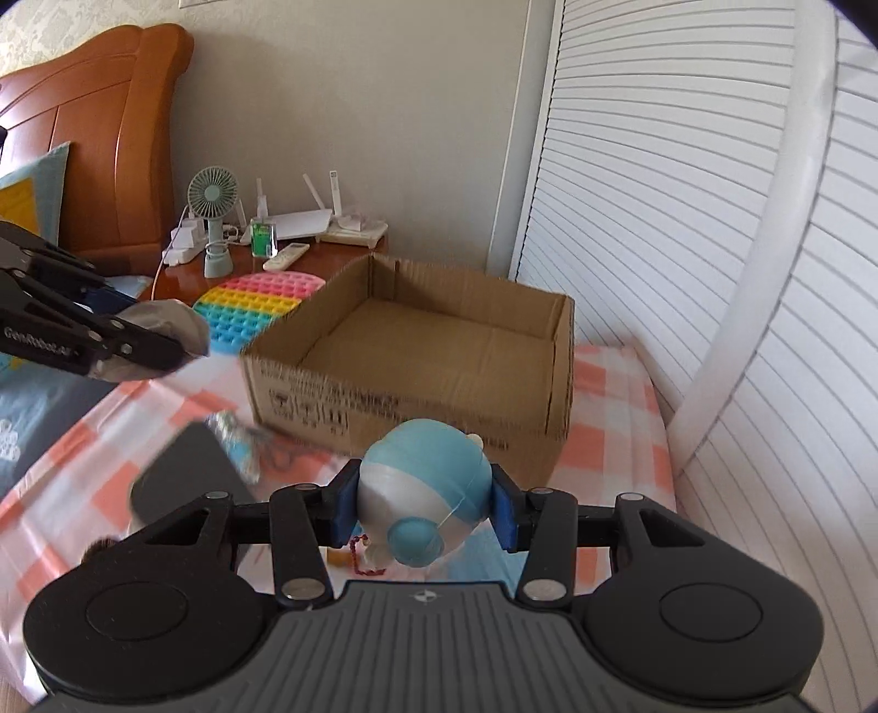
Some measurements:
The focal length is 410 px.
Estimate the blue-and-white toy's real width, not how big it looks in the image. That'd be about 3.9 cm.
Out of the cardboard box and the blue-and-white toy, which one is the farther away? The cardboard box, it's more distant.
